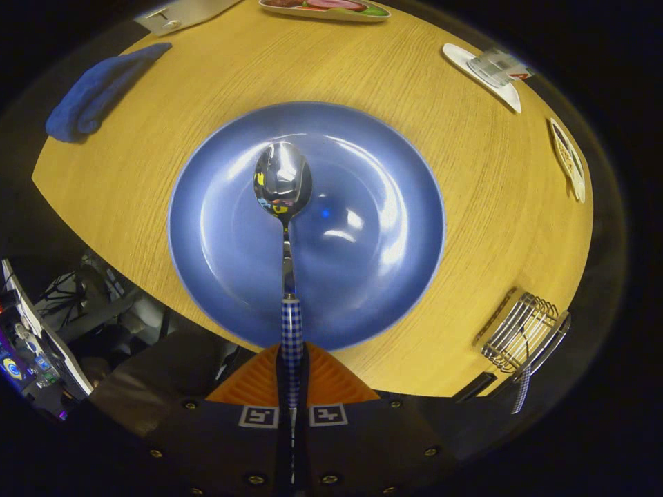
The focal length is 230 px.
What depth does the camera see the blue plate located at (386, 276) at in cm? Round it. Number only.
17
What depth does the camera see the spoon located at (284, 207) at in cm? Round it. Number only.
14
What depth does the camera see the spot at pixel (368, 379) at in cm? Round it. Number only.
21
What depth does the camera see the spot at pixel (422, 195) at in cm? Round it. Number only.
16
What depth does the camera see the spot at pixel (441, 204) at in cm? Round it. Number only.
15
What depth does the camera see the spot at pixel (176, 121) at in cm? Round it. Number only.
14
